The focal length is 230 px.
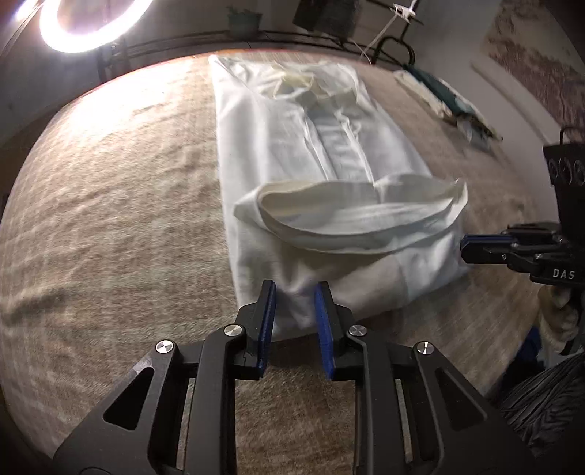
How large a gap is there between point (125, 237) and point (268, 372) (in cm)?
13.9

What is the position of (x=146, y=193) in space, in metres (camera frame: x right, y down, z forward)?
(-0.122, -0.031, 0.155)

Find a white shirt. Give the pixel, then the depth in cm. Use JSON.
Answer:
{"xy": [314, 154], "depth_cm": 19.1}

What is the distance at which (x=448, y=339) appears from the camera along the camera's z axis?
13.5cm

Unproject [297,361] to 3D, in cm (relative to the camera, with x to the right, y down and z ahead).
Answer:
(0.2, 7.9, 11.9)

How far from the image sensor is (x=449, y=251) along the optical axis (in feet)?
0.497

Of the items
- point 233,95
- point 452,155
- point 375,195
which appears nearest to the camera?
point 375,195

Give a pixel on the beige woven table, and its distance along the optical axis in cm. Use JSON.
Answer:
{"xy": [110, 219], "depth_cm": 13.9}

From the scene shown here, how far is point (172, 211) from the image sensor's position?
152 mm

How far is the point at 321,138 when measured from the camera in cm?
20.6

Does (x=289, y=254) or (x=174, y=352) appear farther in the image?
(x=289, y=254)

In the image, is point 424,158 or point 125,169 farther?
point 424,158

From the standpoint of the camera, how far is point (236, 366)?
63mm

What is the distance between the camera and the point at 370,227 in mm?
146

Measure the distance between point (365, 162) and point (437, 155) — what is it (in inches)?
5.94

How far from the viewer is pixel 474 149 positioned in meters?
0.322

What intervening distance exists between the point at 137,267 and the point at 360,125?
259mm

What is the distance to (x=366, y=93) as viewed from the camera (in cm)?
28.7

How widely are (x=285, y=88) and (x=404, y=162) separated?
0.159 m
